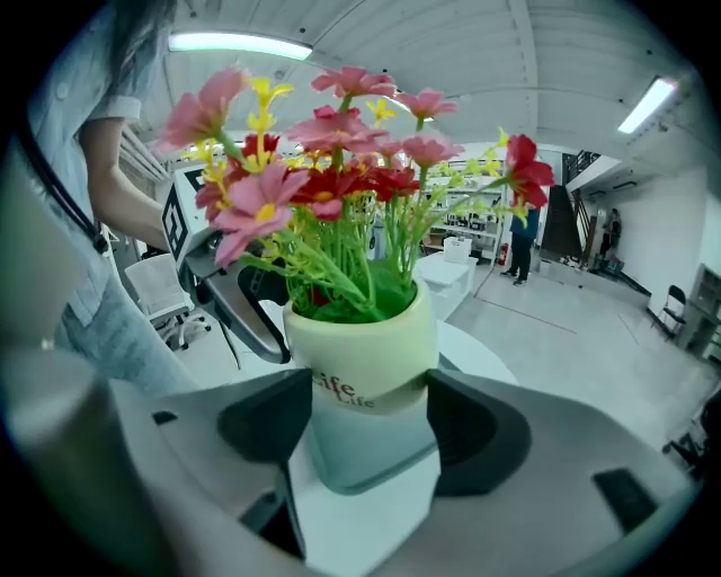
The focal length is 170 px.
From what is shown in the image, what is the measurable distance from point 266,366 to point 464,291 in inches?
74.32

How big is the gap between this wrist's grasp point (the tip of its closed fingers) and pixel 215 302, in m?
0.121

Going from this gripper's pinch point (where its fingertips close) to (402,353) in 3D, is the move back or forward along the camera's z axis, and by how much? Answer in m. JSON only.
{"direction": "back", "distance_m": 0.031}

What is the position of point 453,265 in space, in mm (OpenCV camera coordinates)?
(860, -200, 1563)

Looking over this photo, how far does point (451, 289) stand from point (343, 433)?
4.538 ft

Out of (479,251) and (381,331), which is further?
(479,251)

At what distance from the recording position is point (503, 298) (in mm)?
1803

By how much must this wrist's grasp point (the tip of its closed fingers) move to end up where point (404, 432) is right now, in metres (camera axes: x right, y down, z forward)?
(0.058, 0.139, 0.074)

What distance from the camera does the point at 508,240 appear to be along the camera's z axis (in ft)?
9.147

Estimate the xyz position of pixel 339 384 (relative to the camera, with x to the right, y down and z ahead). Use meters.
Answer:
(-0.014, 0.053, 0.083)

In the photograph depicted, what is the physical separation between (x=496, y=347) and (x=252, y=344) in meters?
1.593

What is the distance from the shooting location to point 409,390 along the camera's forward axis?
82 millimetres

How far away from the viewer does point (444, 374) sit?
73 millimetres

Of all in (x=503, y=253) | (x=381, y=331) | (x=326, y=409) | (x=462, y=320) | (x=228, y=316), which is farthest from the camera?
(x=503, y=253)

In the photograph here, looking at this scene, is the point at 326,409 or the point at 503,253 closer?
the point at 326,409

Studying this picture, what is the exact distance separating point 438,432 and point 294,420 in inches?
2.79

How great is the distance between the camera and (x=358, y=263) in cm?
8.1

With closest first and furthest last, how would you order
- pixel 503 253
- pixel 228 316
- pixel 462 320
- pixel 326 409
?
pixel 228 316, pixel 326 409, pixel 462 320, pixel 503 253

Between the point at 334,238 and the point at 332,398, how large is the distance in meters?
0.090

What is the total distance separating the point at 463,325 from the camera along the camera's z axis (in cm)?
142.2

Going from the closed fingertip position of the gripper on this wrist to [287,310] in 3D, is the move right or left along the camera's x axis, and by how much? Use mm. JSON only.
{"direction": "left", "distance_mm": 38}

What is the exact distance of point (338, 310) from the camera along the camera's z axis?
86 mm

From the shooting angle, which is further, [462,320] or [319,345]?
[462,320]

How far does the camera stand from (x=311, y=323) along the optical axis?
0.255 feet

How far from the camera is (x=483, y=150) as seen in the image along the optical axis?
2734mm

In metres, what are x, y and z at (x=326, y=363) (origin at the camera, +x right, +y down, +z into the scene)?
(-0.020, 0.039, 0.080)

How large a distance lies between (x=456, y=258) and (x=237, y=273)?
6.065 ft
